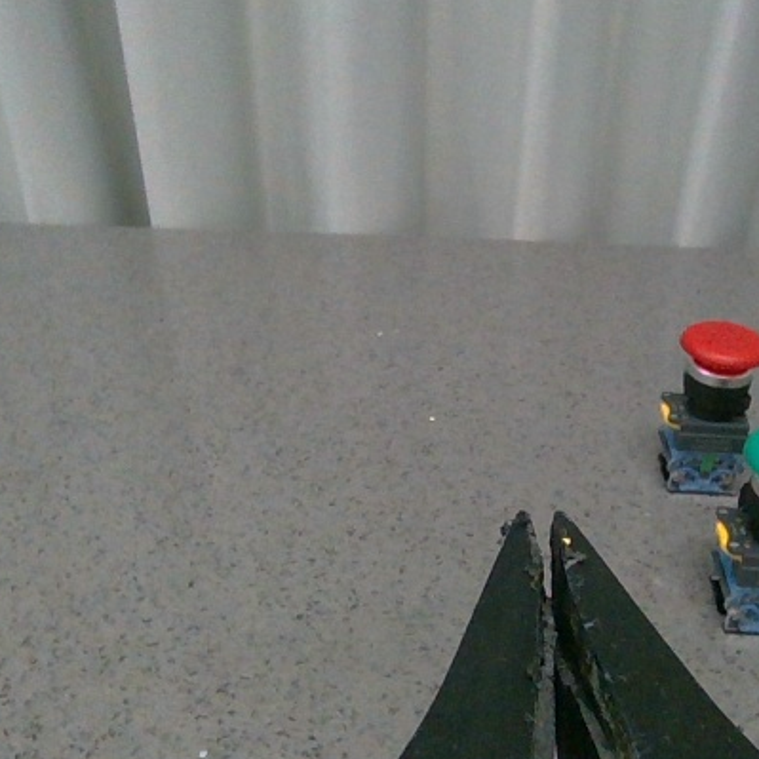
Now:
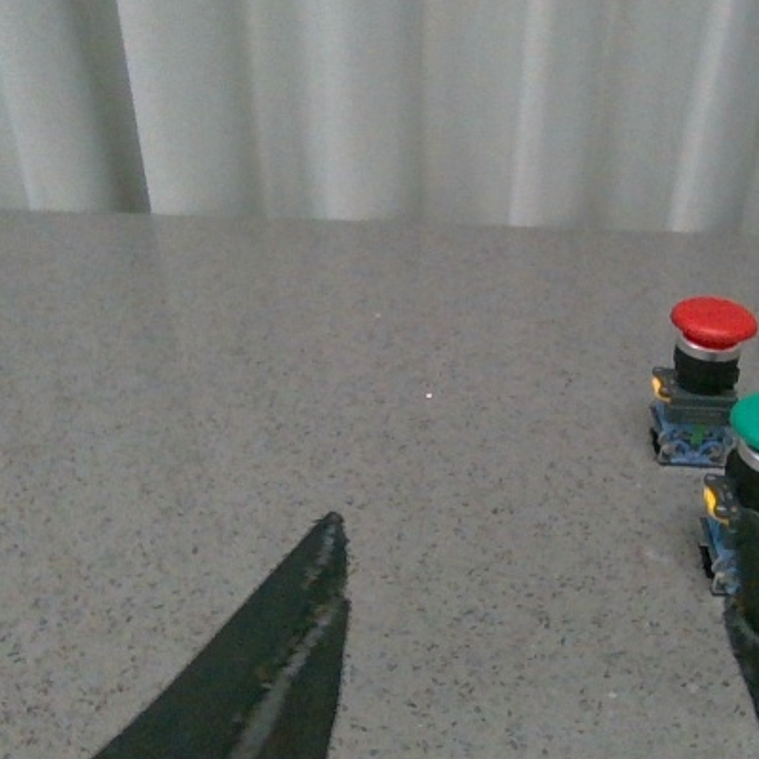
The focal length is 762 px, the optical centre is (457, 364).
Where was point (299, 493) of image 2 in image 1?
[299, 522]
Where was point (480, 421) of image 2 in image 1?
[484, 445]
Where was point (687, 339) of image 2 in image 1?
[697, 365]
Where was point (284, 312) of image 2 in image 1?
[284, 330]
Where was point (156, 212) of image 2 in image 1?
[156, 225]
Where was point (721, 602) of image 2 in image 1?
[733, 639]
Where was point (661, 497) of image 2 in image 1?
[670, 527]
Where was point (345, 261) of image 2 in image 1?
[346, 276]
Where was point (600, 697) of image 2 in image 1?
hidden
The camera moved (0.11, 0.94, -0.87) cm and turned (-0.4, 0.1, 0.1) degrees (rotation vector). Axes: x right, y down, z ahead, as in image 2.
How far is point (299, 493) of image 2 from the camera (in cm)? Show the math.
Same point in image 1: (299, 522)
Lens distortion: small
Corrected for the turn = (299, 522) rotated by (0.4, -0.1, -0.1) degrees = (298, 517)
Disparity in y = 517 - 493 = 24 px
Pixels from centre = 517 - 364 = 153 px
Depth = (focal length * move down - pixels from centre * move ahead) / disparity = (762 * 0.94 - 153 * (-0.87)) / 24 = (716.28 - (-133.11)) / 24 = 849.39 / 24 = 35.4 cm
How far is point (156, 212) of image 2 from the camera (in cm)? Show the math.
Same point in image 1: (156, 225)
Lens distortion: small
Corrected for the turn = (156, 225) rotated by (0.4, -0.1, -0.1) degrees = (154, 220)
Disparity in y = 220 - 212 = 8 px, too small to triangulate
Estimated depth ~ 68.5 cm
